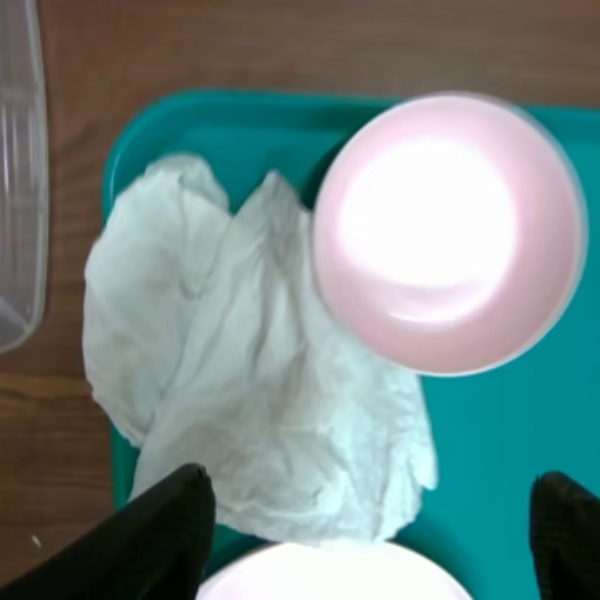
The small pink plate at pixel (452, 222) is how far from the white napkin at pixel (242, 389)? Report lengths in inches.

That's roughly 5.2 inches.

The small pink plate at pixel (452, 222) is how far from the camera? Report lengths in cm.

It's roughly 27.2 centimeters from the lens.

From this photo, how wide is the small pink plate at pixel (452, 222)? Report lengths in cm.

11.8 centimeters, roughly.

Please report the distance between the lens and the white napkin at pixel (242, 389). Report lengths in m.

0.258 meters from the camera.

